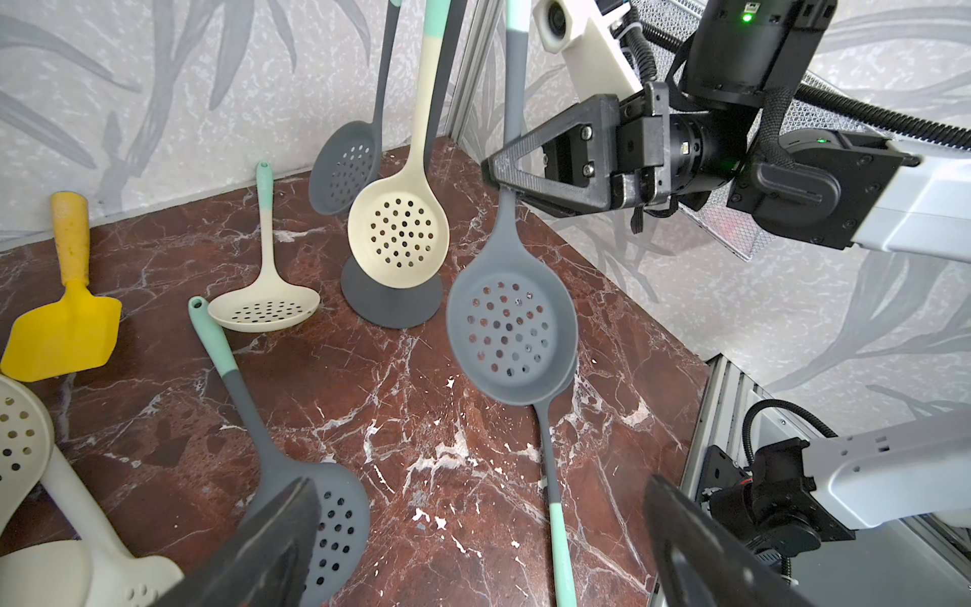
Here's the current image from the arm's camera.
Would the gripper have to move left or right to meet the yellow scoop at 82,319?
Left!
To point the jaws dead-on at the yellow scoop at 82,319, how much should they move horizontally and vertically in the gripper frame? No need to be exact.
15 in left, 3 in down.
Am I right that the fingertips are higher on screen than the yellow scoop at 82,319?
No.
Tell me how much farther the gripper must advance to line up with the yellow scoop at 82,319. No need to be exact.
8 in forward.
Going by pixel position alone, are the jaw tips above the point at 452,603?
Yes.
